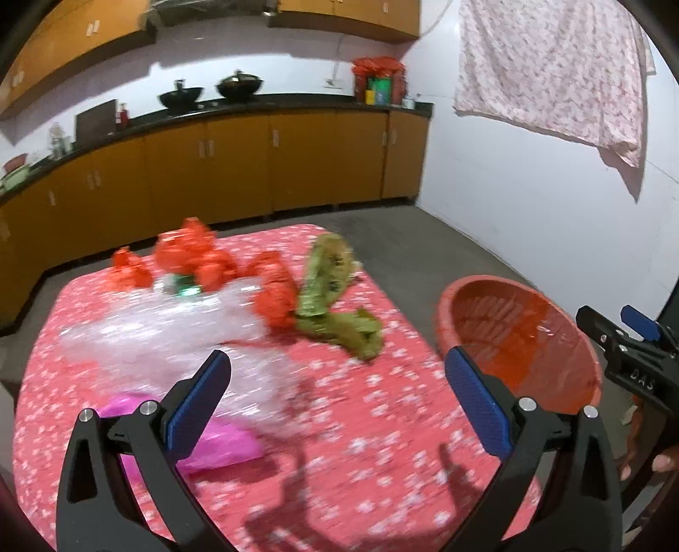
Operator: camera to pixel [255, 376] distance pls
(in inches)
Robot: ~6.4 in.
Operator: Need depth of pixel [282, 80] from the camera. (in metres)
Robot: ~1.528 m.
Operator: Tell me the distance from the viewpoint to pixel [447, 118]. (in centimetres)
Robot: ~144.6 cm.
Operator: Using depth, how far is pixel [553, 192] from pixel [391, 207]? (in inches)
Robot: ~47.1 in.
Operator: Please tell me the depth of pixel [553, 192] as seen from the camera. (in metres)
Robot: ~0.937 m.
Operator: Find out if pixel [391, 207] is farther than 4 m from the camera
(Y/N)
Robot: N.
